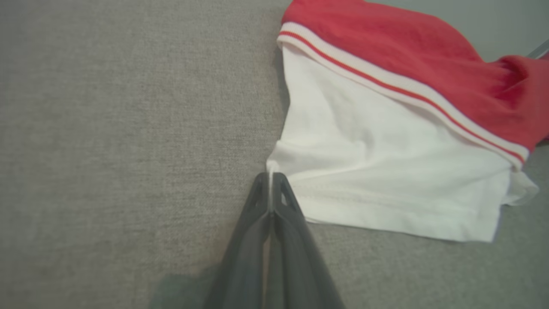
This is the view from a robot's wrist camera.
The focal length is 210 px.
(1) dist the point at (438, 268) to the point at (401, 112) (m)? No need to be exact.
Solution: 0.09 metres
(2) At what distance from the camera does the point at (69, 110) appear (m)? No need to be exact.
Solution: 0.09 metres
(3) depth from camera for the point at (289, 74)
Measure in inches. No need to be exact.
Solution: 5 inches
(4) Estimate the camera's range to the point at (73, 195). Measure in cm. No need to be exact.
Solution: 8 centimetres
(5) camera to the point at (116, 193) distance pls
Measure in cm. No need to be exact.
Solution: 8 centimetres
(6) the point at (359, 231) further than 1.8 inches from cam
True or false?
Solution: true
